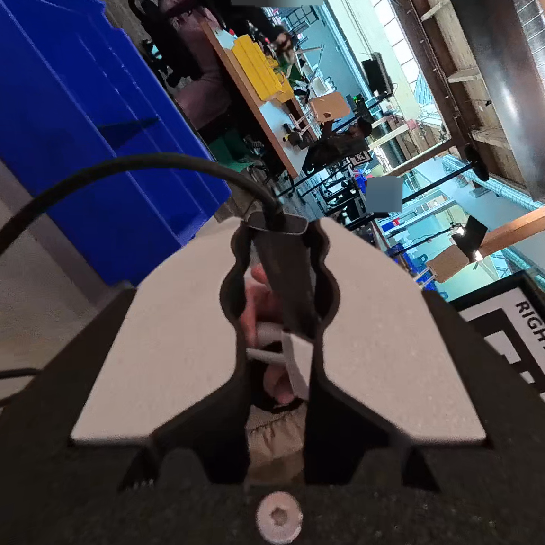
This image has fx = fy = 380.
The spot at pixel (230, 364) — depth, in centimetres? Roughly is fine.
8 centimetres.
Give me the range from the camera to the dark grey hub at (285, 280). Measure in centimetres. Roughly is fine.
15 centimetres.
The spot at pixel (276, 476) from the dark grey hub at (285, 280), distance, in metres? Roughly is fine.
0.32 metres.
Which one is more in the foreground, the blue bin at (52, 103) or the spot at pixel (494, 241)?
The blue bin at (52, 103).
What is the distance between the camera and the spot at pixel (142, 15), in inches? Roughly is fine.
73 inches.
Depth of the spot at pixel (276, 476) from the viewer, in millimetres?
401 millimetres.
